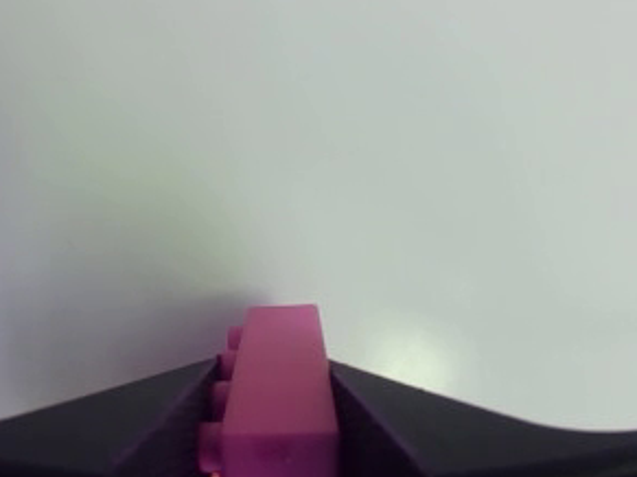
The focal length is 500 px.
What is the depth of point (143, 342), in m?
0.14
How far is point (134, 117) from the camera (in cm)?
15.1
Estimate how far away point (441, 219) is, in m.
0.17
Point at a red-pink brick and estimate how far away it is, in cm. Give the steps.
Position in the image: (279, 416)
Endpoints: (219, 435), (336, 435)
Size in the image = 336 - 219 = 117 px
True size ≈ 2.2 cm
Distance from the camera = focal length * true size / size in the image = 500 * 2.2 / 117 = 9.4 cm
